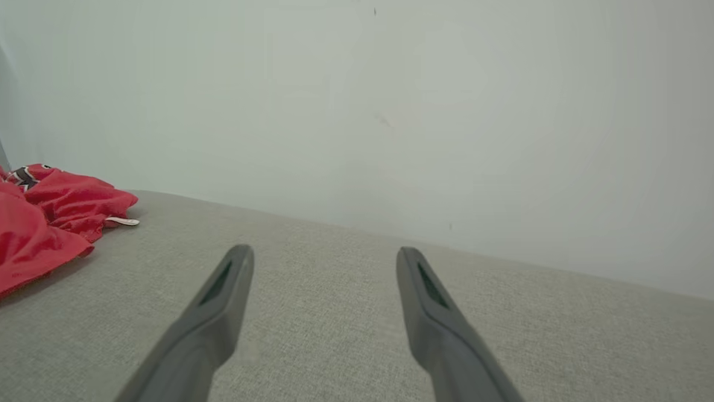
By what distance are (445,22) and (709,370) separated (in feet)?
1.534

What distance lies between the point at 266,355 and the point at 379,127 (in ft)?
1.468

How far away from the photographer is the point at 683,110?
1.548ft

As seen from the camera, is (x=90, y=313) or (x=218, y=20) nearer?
(x=90, y=313)

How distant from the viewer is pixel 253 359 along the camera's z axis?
22.9 cm

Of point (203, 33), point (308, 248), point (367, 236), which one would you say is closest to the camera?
point (308, 248)

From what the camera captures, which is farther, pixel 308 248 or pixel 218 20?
pixel 218 20

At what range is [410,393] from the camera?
213 mm

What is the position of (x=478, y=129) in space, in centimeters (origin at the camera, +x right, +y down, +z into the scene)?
(17.9, -10.7, 56.2)

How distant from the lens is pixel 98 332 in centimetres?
25.0

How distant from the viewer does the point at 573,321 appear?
0.283 metres

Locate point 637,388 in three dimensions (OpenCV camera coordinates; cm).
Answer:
(16.9, 11.3, 22.6)

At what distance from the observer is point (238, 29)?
627 mm

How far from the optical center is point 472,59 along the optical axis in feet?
1.735

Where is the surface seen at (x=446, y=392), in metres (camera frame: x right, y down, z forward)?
(0.017, 0.037, 0.071)

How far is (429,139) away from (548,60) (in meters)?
0.187

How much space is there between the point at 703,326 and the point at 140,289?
448 millimetres

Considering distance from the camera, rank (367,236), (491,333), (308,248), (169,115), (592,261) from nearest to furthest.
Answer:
1. (491,333)
2. (308,248)
3. (367,236)
4. (592,261)
5. (169,115)

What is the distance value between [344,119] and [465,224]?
10.57 inches

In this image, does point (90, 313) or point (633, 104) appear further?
point (633, 104)

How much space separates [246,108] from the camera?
2.246ft

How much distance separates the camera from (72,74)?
801 millimetres

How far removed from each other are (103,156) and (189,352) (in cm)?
101.7
